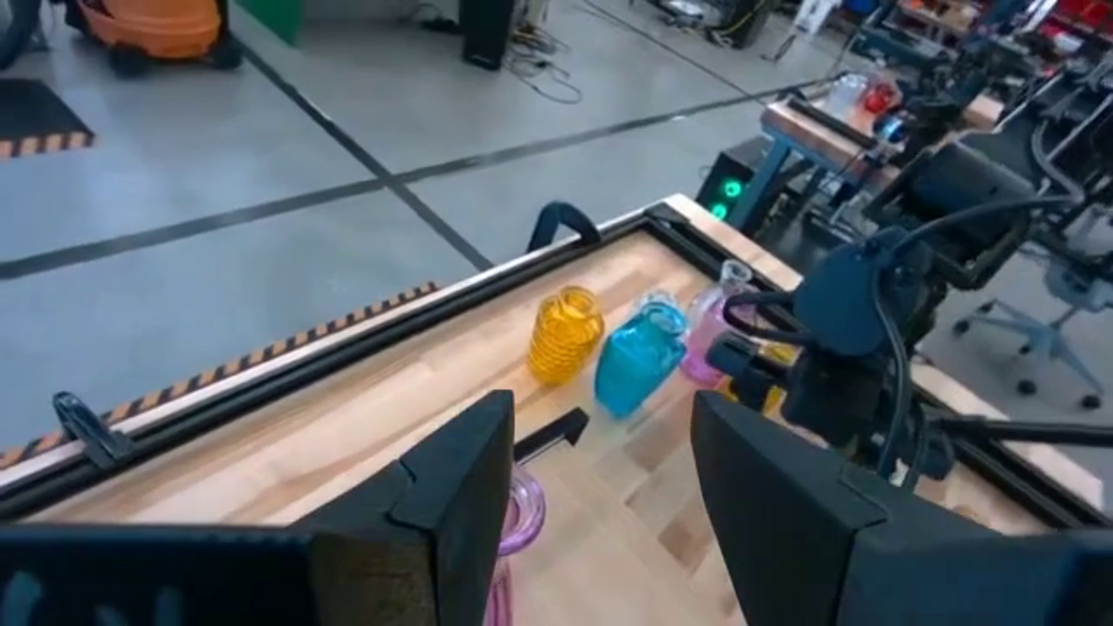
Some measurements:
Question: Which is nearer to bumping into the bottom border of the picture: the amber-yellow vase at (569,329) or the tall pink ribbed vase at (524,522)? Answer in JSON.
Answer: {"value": "the tall pink ribbed vase"}

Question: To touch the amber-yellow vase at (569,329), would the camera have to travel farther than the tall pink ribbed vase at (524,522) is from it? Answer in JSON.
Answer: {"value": "yes"}

